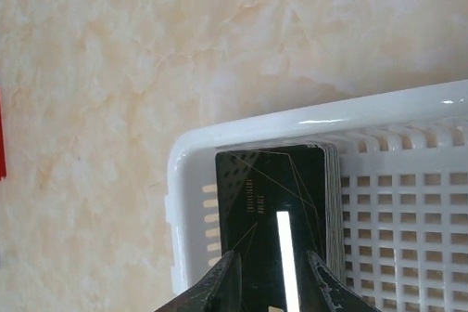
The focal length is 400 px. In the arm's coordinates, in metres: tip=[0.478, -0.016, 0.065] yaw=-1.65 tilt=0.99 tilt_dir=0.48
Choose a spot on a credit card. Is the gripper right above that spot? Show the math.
Credit card: at (268, 201)
Going straight down, the gripper lands at: (331, 242)
Gap right in the image ~ -0.018 m
Gap up in the image ~ 0.019 m
Image right, in the arm's axes = (cos(yaw), sin(yaw)) = (cos(-1.65), sin(-1.65)) = (-0.079, -0.997)
Image up, in the arm's axes = (-sin(yaw), cos(yaw)) = (0.997, -0.079)
Move = gap right * image right + gap up * image up = -0.018 * (-0.079, -0.997) + 0.019 * (0.997, -0.079) = (0.020, 0.016) m
Target = tip + move = (0.478, -0.016) + (0.020, 0.016) = (0.498, 0.000) m
Distance to move = sqrt(0.020**2 + 0.016**2) = 0.026 m
Lined up (within 0.02 m)? 0.026 >= 0.02, so no
